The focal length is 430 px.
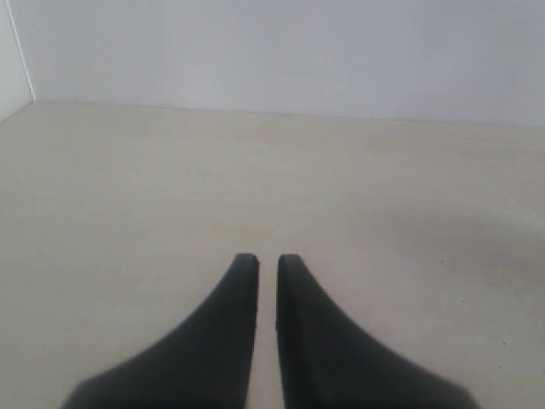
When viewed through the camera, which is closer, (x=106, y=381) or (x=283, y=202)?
(x=106, y=381)

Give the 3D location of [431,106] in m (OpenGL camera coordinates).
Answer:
(0.235, 0.145, -0.642)

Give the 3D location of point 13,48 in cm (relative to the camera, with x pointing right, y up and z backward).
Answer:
(-38.5, 23.3, -64.7)

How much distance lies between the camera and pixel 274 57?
24.45 inches

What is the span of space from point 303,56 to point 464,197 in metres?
0.29

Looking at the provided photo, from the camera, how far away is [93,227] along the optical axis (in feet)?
1.44

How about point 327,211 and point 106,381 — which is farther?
point 327,211

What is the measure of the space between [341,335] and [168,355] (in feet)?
0.10

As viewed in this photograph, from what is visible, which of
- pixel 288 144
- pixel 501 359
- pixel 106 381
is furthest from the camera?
pixel 288 144

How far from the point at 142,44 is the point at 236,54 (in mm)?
140

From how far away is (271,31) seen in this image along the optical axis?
599 millimetres

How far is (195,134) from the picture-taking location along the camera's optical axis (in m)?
0.62

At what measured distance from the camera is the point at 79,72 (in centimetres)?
66.9

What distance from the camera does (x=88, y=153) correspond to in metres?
0.56

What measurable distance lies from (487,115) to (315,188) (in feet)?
1.05

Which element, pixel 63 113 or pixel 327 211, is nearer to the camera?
pixel 327 211

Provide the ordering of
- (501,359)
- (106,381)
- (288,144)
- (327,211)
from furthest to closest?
(288,144), (327,211), (501,359), (106,381)

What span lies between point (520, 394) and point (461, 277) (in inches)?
4.28

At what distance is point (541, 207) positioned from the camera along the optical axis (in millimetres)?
475

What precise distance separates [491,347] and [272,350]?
160mm

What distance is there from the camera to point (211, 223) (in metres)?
0.45

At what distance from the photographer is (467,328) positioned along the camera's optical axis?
1.114 feet

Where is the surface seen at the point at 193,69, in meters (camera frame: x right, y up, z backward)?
(-0.119, 0.202, -0.646)
